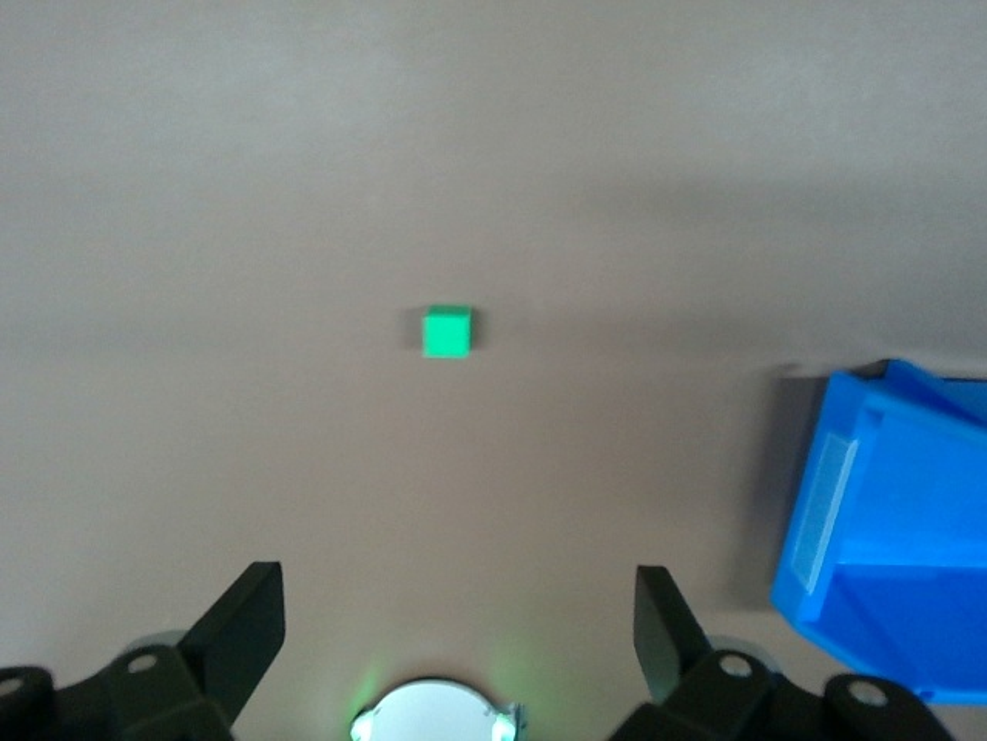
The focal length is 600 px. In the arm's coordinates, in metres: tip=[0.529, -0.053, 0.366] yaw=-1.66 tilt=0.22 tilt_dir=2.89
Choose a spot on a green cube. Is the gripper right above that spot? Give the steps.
Green cube: pixel (448, 332)
Spot straight below the gripper: (500, 322)
Offset right in the image ≈ -0.041 m
Offset up in the image ≈ -0.001 m
Image right, in the arm's axes = (cos(yaw), sin(yaw)) = (cos(-1.66), sin(-1.66)) = (-0.089, -0.996)
Image up, in the arm's axes = (-sin(yaw), cos(yaw)) = (0.996, -0.089)
Move = offset right · image right + offset up · image up = -0.041 · (-0.089, -0.996) + (-0.001) · (0.996, -0.089) = (0.003, 0.041) m
Target = tip + move = (0.529, -0.053) + (0.003, 0.041) = (0.532, -0.012) m
Length of the move = √(0.003² + 0.041²) = 0.041 m
Lined up (within 0.02 m)? 0.041 ≥ 0.02, so no
